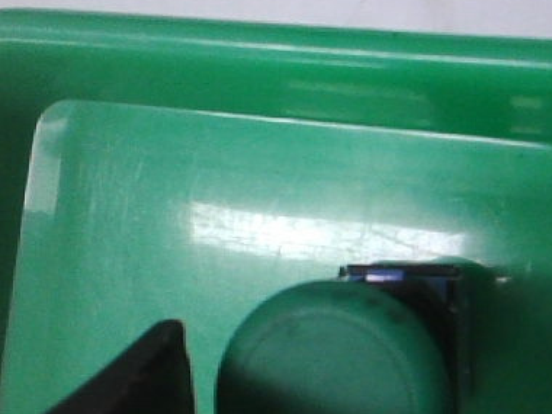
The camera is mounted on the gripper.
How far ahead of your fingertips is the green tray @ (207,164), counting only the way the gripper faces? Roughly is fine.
94 mm
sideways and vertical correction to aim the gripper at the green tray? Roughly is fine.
left by 53 mm / up by 0 mm
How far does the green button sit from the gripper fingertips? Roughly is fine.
12 mm
